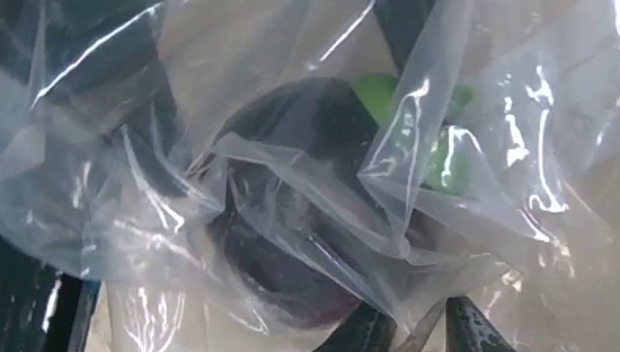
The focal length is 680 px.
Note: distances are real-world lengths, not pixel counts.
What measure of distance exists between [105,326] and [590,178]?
0.179m

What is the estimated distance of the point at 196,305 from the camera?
22.6 cm

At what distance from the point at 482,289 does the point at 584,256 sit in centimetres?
2.9

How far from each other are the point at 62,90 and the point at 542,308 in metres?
0.131

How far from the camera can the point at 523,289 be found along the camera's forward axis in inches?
7.12

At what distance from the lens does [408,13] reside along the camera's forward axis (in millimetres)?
142

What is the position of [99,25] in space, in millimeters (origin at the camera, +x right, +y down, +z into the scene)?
(-46, -34, 160)

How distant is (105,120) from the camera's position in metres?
0.171

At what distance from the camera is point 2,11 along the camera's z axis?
5.83 inches

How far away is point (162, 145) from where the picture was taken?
17.7 centimetres

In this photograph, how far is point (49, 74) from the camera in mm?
159

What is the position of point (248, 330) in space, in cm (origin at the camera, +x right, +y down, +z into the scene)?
(-1.7, 4.6, 21.5)

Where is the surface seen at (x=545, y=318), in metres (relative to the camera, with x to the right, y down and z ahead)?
(0.064, 0.039, 0.180)

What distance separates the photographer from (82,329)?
0.268m

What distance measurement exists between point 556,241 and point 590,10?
64 millimetres

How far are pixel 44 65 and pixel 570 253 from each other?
0.135m

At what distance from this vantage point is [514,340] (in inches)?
7.17
